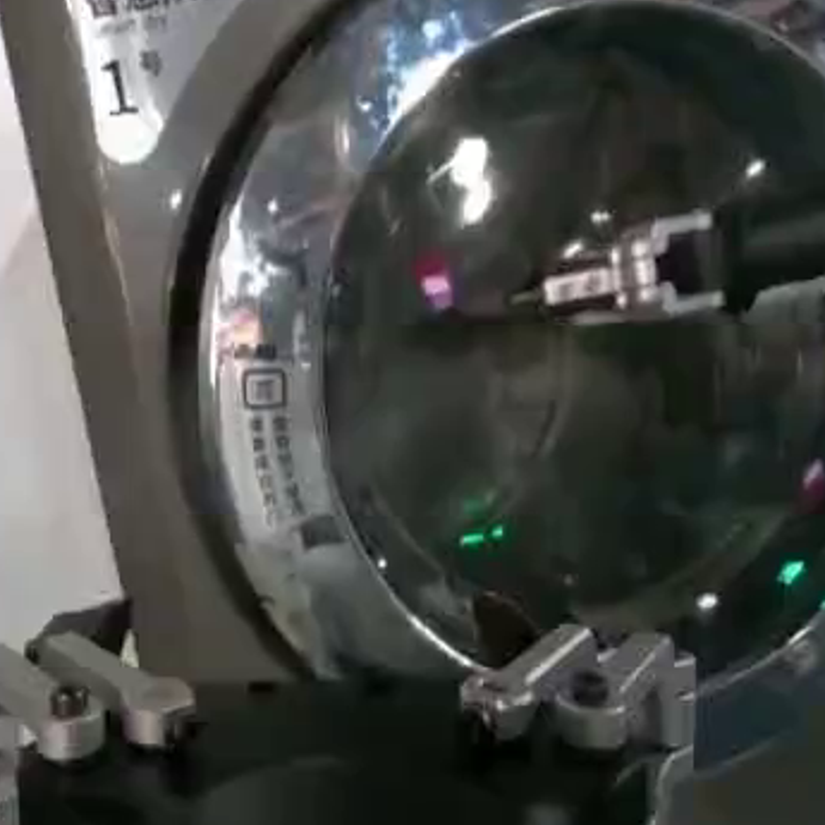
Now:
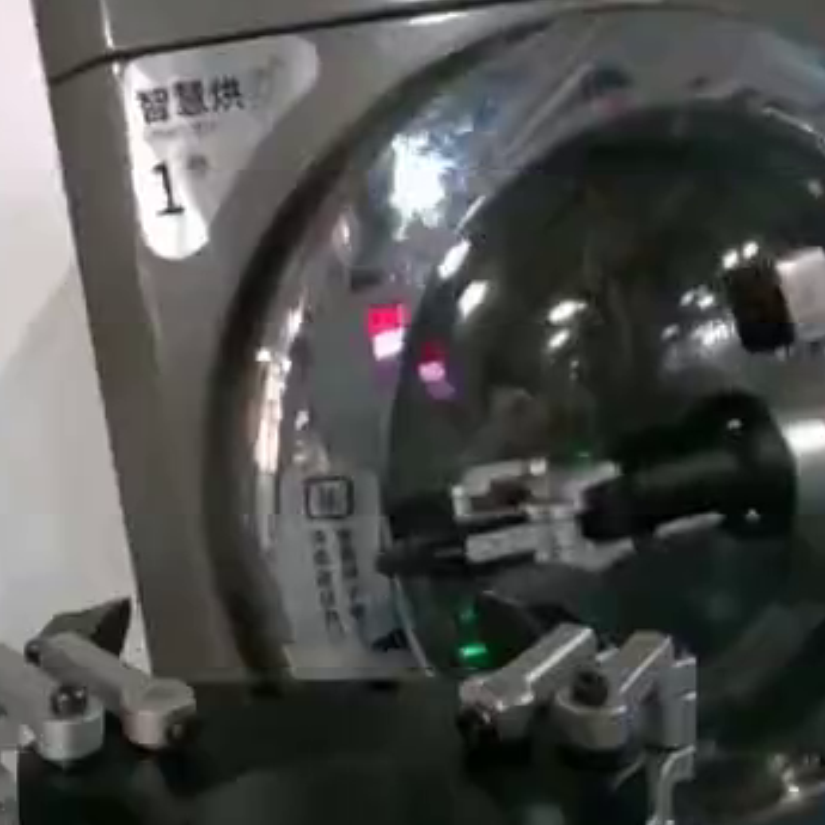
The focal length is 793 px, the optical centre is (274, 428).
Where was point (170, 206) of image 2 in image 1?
[123, 107]
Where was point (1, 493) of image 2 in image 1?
out of view
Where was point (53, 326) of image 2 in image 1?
[26, 264]
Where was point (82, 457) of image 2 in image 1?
[59, 397]
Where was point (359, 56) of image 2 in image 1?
out of view
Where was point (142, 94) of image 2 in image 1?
out of view
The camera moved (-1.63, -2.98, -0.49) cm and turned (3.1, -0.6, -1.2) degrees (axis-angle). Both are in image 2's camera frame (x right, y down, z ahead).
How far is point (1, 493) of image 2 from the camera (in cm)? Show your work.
In image 1: out of view, so can't triangulate
Depth ~ 108.4 cm
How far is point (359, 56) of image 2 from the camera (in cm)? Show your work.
In image 1: out of view, so can't triangulate
Depth ~ 46.9 cm
